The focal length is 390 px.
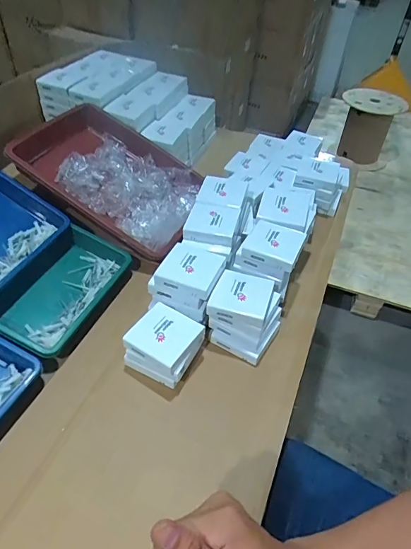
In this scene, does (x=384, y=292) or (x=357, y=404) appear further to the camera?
(x=384, y=292)

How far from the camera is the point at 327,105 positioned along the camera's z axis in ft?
8.266

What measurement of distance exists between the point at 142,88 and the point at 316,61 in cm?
175.4

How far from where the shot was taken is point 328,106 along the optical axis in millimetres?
2556

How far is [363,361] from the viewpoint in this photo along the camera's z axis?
156.8cm

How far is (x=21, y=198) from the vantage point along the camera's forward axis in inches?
27.89

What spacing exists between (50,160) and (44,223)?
0.929ft

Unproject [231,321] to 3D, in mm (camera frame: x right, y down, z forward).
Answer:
(38, 69, 584)

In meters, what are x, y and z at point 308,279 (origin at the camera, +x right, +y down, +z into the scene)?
(0.197, 0.010, 0.750)

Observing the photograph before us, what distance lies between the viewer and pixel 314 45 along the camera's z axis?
223.9cm

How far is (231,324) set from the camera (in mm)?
593

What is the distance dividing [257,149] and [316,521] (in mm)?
835

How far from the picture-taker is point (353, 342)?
5.297 feet

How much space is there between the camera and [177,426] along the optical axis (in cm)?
56.0

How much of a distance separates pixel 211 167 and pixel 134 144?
23.9 centimetres

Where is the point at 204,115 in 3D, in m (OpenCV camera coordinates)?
(-0.003, -0.383, 0.952)

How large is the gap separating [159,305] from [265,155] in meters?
0.553

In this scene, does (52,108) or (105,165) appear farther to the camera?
(52,108)

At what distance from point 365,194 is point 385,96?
0.609 meters

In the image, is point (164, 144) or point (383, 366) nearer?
point (164, 144)

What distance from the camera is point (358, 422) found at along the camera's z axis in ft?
4.488

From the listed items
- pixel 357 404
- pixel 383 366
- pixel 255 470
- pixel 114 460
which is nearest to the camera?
pixel 255 470

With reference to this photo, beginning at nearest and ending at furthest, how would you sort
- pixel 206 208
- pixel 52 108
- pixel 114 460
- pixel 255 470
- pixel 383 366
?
1. pixel 255 470
2. pixel 114 460
3. pixel 206 208
4. pixel 52 108
5. pixel 383 366
